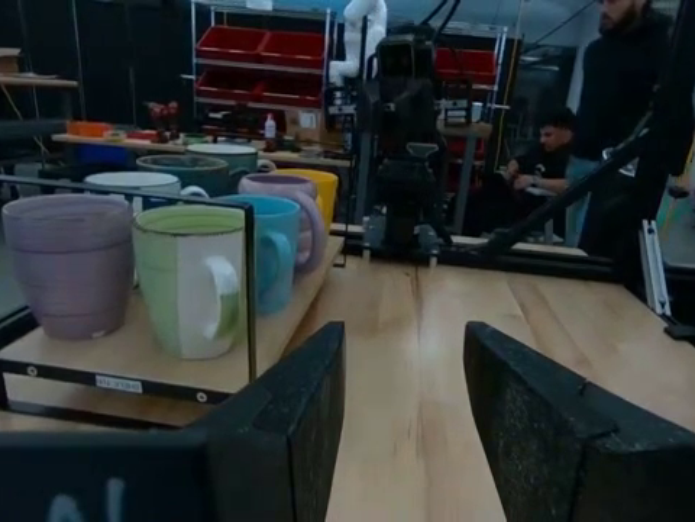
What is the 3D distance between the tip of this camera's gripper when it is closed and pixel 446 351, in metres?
0.40

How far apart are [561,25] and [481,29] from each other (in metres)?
0.82

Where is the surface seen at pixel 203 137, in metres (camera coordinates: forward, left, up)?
(3.459, 1.039, 0.897)

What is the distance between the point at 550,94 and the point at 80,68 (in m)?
3.89

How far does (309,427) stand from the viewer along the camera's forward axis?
6.6 cm

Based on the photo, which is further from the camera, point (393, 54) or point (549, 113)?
point (549, 113)

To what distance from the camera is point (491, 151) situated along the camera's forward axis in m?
3.63

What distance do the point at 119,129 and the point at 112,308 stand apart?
3691mm

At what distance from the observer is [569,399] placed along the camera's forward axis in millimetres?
67

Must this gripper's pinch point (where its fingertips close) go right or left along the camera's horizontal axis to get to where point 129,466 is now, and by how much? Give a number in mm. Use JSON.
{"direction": "left", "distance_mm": 32}

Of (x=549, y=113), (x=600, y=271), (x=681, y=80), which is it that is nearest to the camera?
(x=681, y=80)

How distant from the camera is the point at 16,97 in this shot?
12.362 ft

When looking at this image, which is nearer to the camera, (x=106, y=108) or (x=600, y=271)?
(x=600, y=271)

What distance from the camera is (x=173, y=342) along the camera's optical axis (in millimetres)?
353

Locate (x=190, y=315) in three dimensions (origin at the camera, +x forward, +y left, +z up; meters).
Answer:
(0.335, 0.110, -0.038)

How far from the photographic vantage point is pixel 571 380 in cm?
7.4

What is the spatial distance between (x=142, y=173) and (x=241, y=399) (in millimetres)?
482

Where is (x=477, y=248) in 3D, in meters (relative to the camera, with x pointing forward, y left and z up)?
(0.750, -0.210, 0.020)

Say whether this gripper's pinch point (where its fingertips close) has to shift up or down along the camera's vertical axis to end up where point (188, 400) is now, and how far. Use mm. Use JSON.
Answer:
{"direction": "down", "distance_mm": 78}

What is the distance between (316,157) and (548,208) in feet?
8.52

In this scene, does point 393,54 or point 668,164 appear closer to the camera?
point 393,54

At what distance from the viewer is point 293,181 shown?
54.8 cm

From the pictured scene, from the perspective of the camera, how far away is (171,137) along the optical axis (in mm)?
3491

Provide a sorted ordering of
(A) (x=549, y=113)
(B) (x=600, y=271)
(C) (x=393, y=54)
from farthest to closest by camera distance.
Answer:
(A) (x=549, y=113)
(B) (x=600, y=271)
(C) (x=393, y=54)

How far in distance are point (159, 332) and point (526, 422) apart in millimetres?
329

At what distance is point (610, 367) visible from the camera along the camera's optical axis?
47.9cm

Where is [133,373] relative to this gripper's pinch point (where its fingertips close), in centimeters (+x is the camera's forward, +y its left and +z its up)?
(23.0, 16.7, -6.0)
